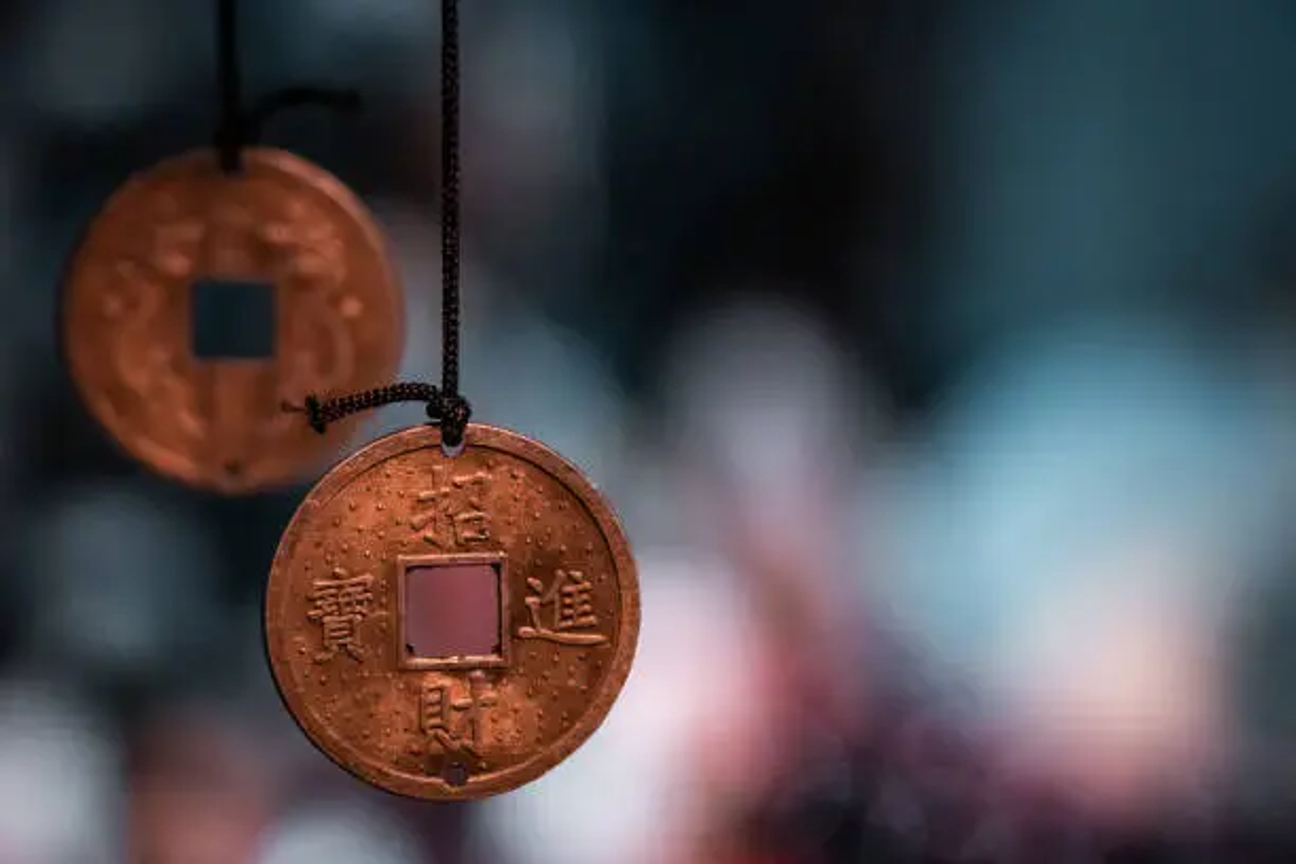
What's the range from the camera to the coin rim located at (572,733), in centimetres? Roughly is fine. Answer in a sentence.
The coin rim located at (572,733) appears at a camera distance of 16 centimetres.

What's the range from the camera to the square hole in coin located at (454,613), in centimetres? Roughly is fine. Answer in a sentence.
The square hole in coin located at (454,613) appears at a camera distance of 20 centimetres.

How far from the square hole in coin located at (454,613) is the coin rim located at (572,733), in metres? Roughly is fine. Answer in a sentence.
The segment joining the coin rim located at (572,733) and the square hole in coin located at (454,613) has a length of 0.05 metres.

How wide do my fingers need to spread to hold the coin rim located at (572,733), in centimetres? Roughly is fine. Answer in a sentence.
The span of the coin rim located at (572,733) from edge to edge is 3 centimetres.

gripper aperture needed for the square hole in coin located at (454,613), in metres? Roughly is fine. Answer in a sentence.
The square hole in coin located at (454,613) has a width of 0.01 metres.

